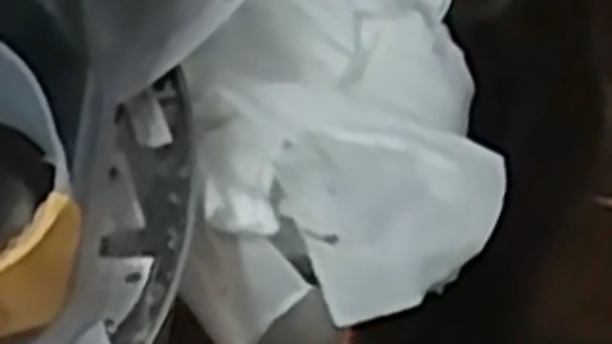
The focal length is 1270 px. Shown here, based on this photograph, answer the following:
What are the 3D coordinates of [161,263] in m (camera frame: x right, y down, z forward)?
(-0.052, 0.033, 0.462)

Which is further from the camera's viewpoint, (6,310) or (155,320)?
(155,320)

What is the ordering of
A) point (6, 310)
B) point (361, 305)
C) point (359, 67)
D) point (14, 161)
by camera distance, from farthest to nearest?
point (359, 67) → point (361, 305) → point (14, 161) → point (6, 310)

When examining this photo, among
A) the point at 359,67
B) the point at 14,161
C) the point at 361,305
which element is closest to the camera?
the point at 14,161

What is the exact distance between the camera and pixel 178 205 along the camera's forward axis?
0.48 meters

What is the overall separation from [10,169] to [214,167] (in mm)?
101

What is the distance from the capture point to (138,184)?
0.49 meters

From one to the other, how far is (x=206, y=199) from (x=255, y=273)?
40mm

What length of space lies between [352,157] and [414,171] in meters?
0.03

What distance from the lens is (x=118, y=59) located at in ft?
1.75

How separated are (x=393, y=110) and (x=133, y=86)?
0.11 metres

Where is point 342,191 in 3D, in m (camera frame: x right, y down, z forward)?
(0.015, 0.008, 0.512)

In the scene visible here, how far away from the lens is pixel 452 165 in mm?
529

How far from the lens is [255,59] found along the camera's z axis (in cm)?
57.5

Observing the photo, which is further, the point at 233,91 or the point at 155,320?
the point at 233,91

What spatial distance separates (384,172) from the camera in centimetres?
52.4

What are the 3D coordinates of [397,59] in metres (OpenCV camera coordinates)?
(0.041, -0.050, 0.566)

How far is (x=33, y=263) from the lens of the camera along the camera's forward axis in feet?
1.32

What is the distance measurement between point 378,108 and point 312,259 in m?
0.08

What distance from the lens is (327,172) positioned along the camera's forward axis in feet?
1.68

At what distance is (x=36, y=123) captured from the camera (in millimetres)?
422

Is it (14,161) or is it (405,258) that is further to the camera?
(405,258)

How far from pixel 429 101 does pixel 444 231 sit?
0.211 feet
